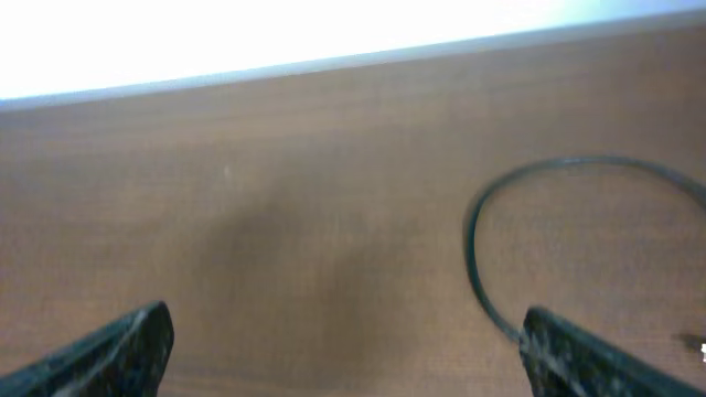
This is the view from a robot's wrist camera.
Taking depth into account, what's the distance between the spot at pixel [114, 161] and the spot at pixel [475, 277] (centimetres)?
approx 41.5cm

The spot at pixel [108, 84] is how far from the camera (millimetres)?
It's 539mm away.

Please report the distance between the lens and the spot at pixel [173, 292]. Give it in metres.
Somewhere near 0.286m.

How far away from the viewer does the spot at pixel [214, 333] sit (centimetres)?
Its depth is about 25.7cm.

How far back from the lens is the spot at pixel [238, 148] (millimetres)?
About 391mm.

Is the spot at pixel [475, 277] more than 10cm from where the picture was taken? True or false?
True.

